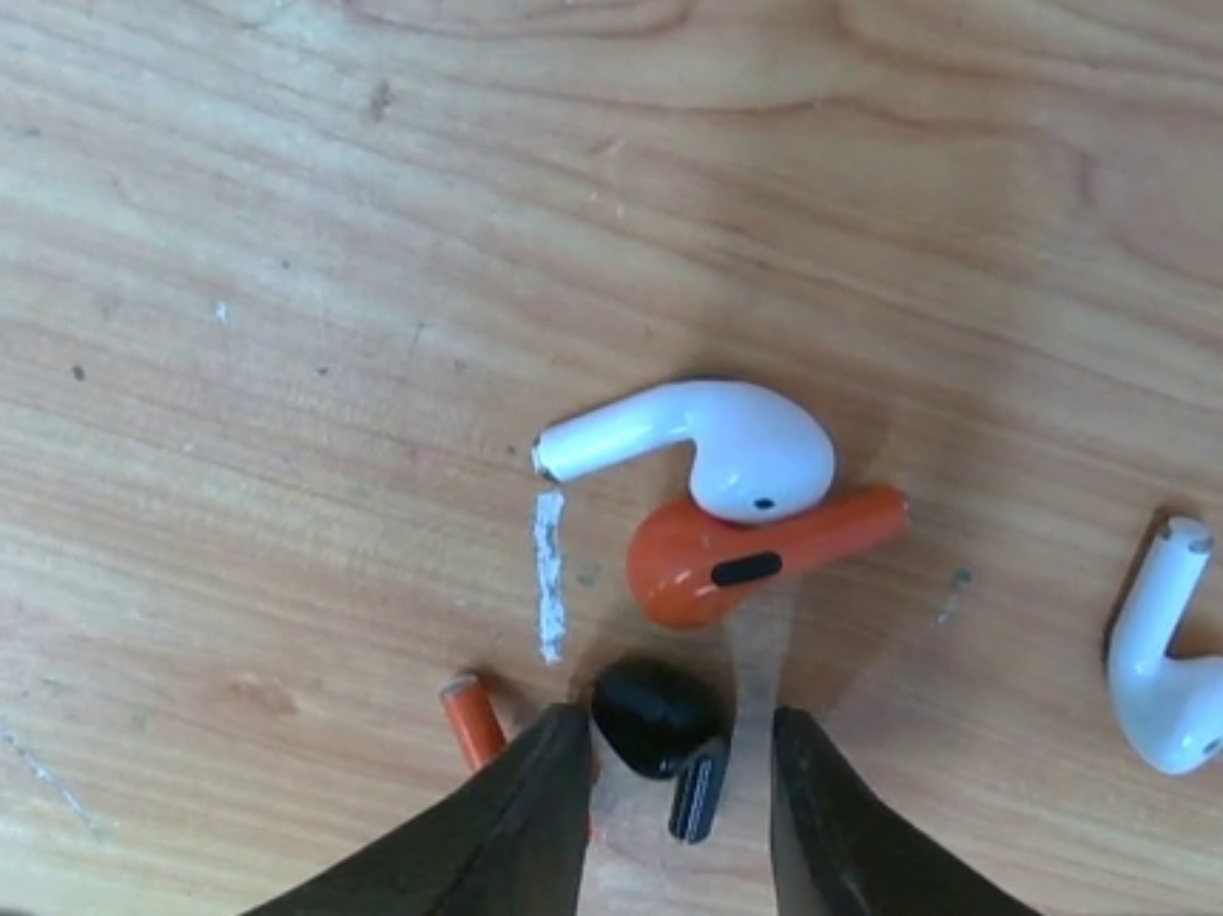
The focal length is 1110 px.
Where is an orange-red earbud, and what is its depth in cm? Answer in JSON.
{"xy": [692, 564], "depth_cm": 12.3}
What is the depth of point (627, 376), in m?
0.12
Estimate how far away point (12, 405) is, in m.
0.13
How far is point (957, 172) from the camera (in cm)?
10.8
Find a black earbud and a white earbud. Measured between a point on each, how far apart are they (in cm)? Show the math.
Black earbud: at (661, 715), depth ≈ 14.1 cm
White earbud: at (763, 470), depth ≈ 11.8 cm
Difference across the image ≈ 3.1 cm
Depth difference = 14.1 - 11.8 = 2.3 cm
Total distance = √(difference across the image² + depth difference²) = √(3.1² + 2.3²) = 3.9 cm
